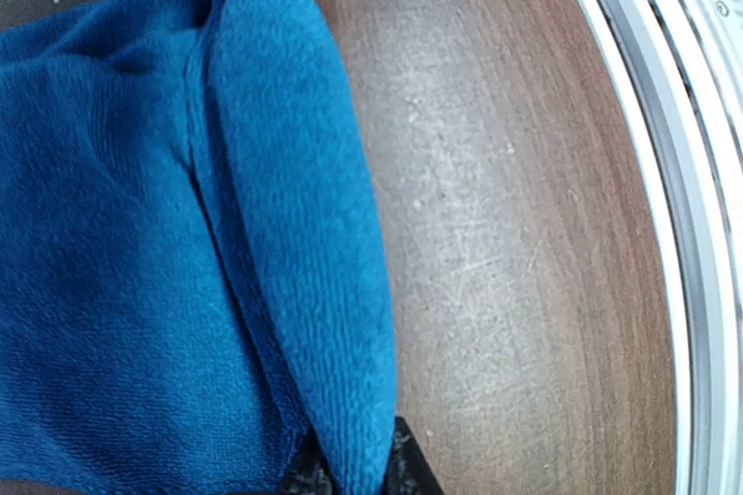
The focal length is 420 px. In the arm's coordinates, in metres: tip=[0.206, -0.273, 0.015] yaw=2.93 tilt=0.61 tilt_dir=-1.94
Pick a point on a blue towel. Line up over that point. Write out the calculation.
Blue towel: at (167, 299)
Where the gripper would land: (359, 435)
Offset right in the picture ≈ -0.048 m
Offset up in the picture ≈ 0.033 m
Picture right, in the arm's axes = (cos(yaw), sin(yaw)) = (cos(2.93), sin(2.93)) = (-0.978, 0.210)
Picture up, in the arm's axes = (-sin(yaw), cos(yaw)) = (-0.210, -0.978)
Move = offset right × picture right + offset up × picture up = -0.048 × (-0.978, 0.210) + 0.033 × (-0.210, -0.978) = (0.040, -0.042) m
New position = tip + move = (0.206, -0.273) + (0.040, -0.042) = (0.246, -0.315) m
Distance to move = √(0.040² + (-0.042)²) = 0.058 m
Lined up before moving (within 0.02 m)? 0.058 ≥ 0.02, so no
